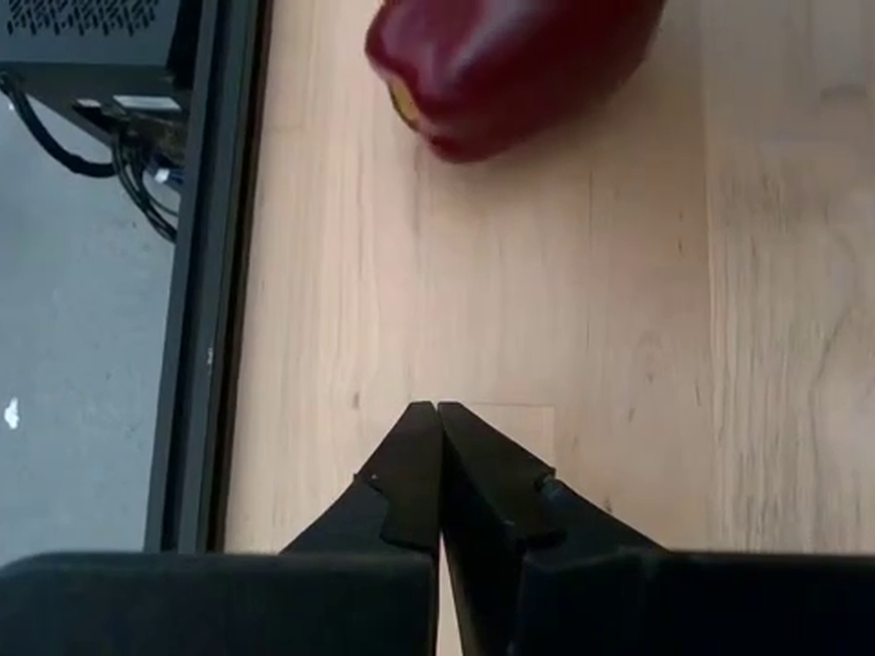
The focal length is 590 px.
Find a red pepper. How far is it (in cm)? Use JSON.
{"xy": [494, 66], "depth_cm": 15.7}
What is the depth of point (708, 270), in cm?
18.7
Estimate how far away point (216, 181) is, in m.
0.208
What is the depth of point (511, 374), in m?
0.195
